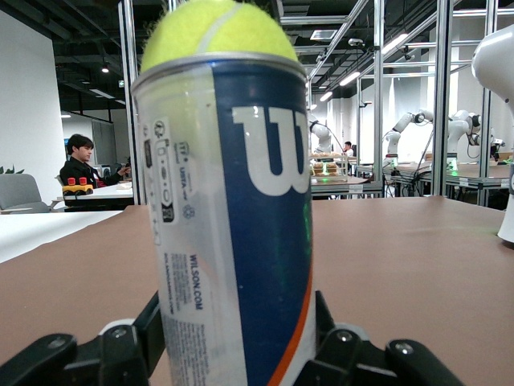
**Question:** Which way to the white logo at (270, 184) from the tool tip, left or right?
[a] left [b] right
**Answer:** [b]

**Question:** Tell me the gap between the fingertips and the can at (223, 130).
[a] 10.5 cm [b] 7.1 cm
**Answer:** [a]

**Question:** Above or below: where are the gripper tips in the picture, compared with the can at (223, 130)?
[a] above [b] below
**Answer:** [b]

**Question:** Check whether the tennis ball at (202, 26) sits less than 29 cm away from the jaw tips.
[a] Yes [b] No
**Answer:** [a]

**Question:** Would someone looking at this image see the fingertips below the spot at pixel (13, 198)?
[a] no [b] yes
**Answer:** [b]

